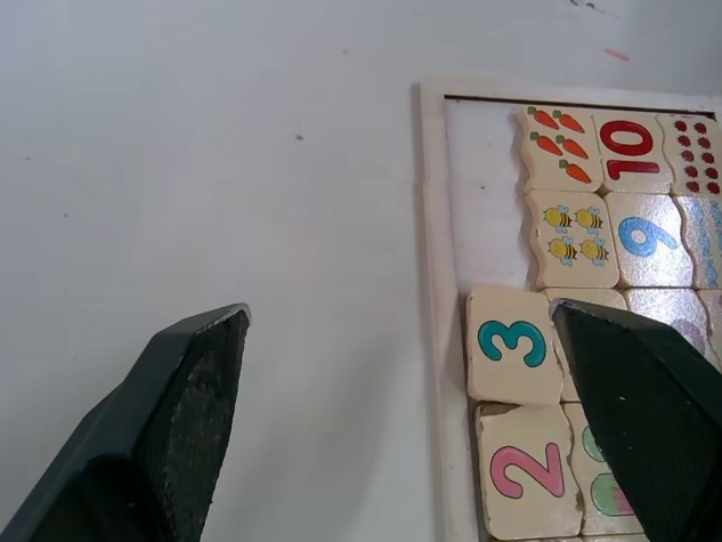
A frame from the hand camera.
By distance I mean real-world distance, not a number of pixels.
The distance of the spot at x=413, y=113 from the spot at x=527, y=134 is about 0.04 m.
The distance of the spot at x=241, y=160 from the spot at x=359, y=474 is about 0.11 m.
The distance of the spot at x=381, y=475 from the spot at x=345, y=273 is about 0.06 m.
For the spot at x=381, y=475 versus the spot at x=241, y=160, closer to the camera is the spot at x=381, y=475.
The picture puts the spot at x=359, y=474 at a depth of 0.13 m.
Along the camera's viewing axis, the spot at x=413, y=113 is 0.17 m out.
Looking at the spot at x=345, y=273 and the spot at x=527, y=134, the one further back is the spot at x=527, y=134.
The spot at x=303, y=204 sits 0.15 m from the camera.
